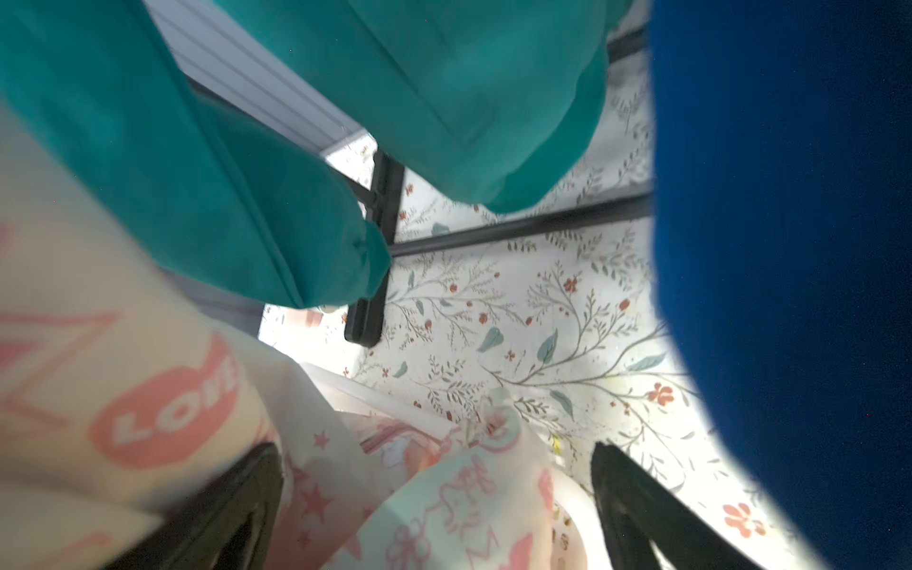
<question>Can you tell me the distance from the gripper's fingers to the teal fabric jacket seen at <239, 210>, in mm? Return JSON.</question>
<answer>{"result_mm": 117}</answer>
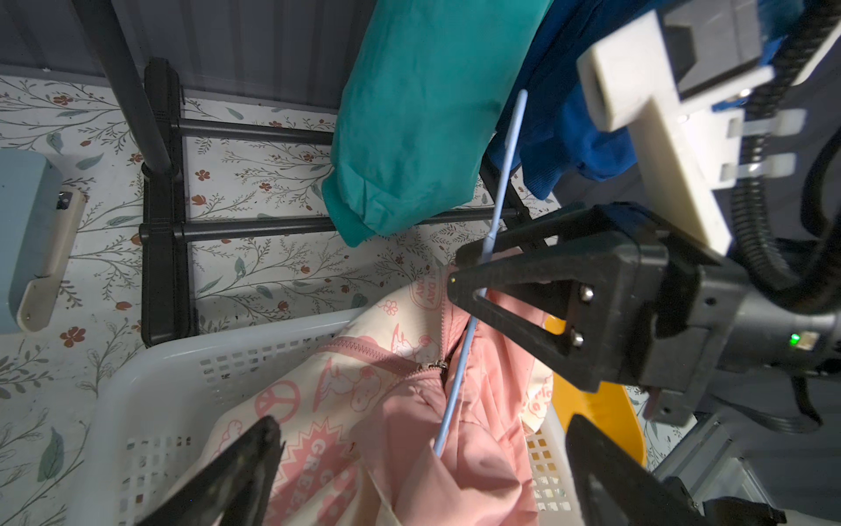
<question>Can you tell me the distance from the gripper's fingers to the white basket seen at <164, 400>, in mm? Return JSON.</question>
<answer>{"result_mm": 218}</answer>
